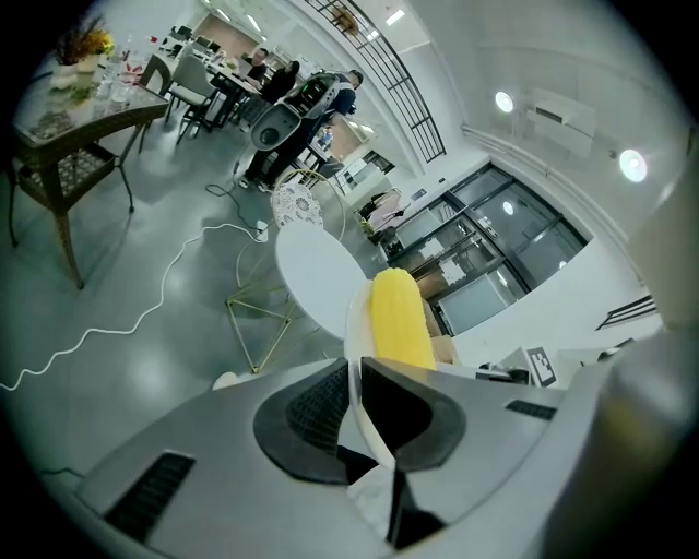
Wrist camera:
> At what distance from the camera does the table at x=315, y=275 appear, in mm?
508
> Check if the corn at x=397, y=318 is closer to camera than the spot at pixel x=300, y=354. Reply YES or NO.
YES
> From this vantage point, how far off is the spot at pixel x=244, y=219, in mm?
1210
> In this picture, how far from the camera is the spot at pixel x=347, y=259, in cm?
77.0
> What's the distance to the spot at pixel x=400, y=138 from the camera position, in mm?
3803
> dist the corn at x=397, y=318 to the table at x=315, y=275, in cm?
40.4
